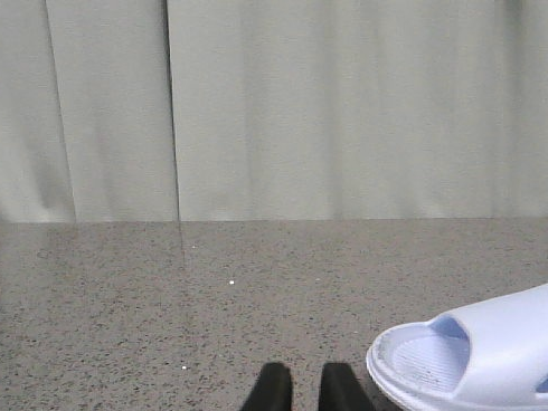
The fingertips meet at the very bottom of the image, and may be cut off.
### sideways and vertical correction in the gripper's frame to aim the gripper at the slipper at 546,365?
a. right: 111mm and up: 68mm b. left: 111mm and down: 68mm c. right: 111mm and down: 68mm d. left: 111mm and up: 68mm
c.

